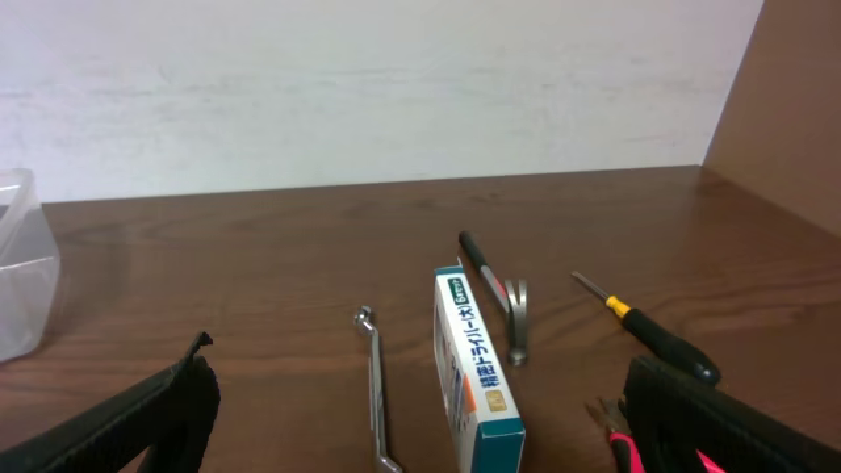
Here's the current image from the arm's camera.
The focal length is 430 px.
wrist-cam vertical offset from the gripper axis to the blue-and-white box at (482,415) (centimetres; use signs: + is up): -8.6
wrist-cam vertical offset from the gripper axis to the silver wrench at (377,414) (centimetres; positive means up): -15.3
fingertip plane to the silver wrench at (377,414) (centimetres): 13.4
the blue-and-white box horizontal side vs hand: right
